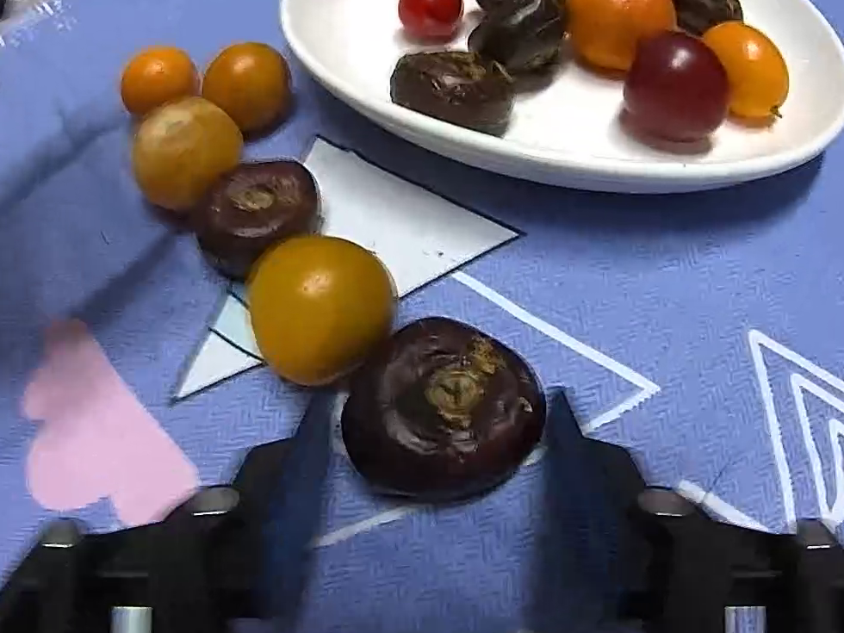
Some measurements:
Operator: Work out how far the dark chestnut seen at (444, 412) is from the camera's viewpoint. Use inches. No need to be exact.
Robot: about 4 inches
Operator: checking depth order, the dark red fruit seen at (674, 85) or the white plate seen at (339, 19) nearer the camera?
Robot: the dark red fruit
